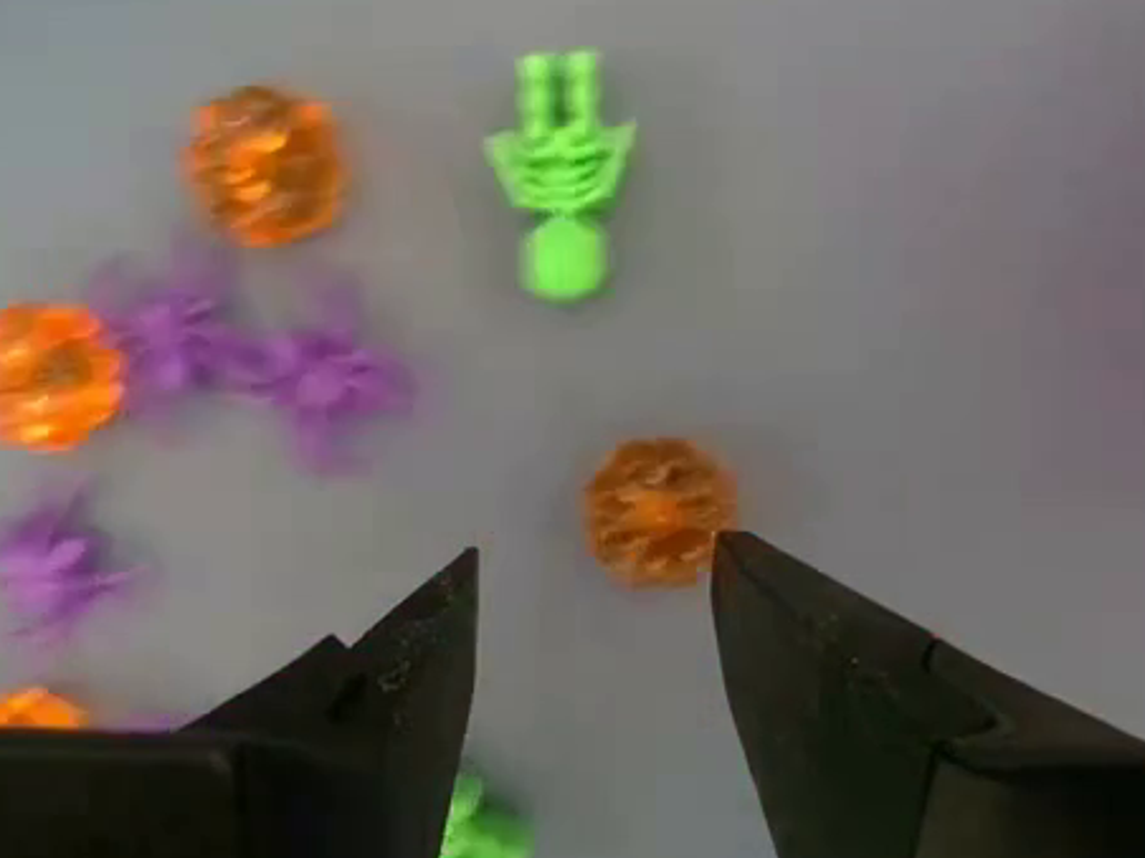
Measured across, the orange trinket comes to 0.023 m.
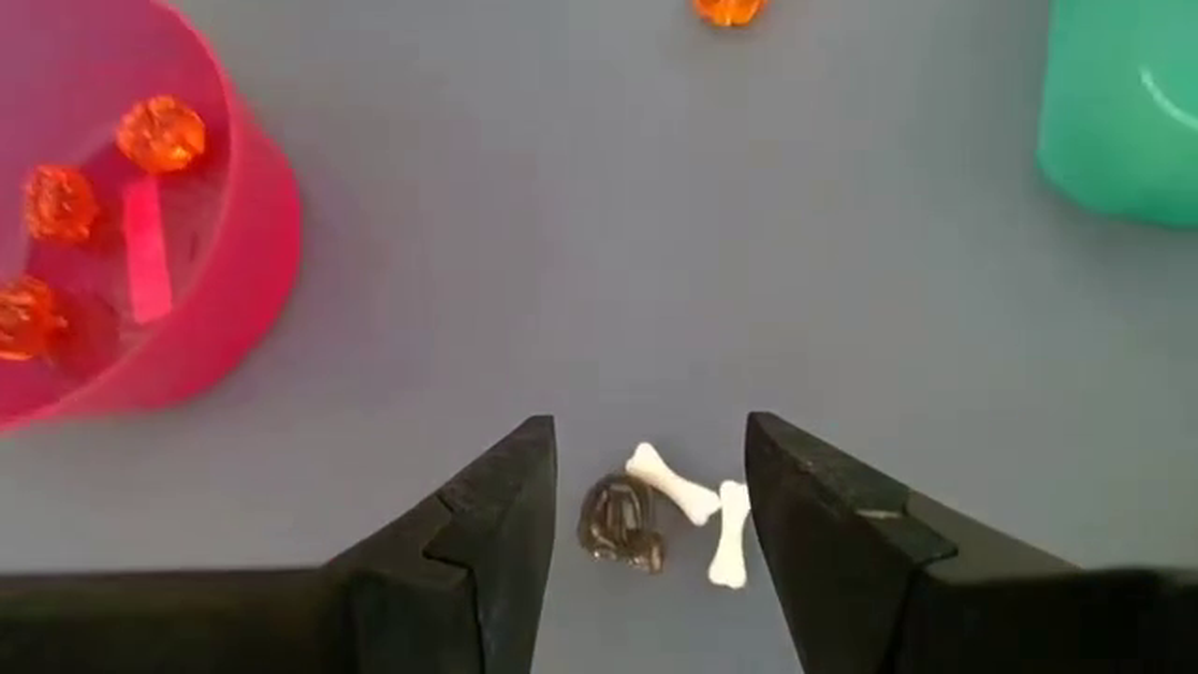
Measured across, the dark trinket comes to 0.018 m.
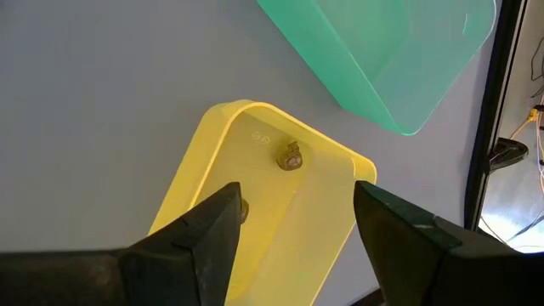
Measured across, the dark grey trinket comes to 0.019 m.
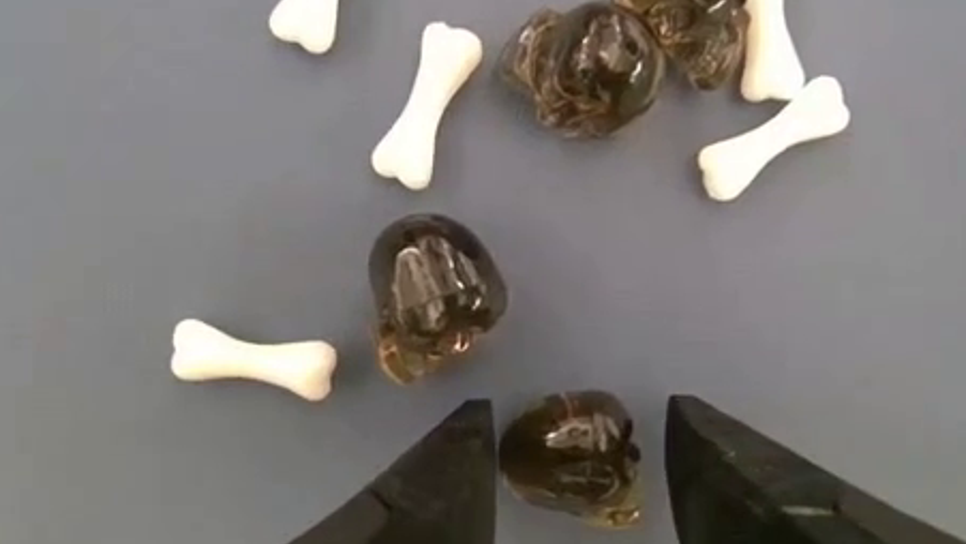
Measured across, the dark grey skull trinket comes to 0.021 m.
